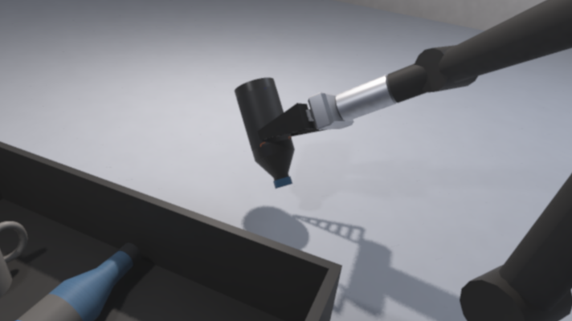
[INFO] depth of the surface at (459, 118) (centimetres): 110.8
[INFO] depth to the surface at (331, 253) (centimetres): 61.0
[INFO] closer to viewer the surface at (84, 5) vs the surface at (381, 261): surface at (381, 261)
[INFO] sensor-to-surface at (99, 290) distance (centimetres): 45.6
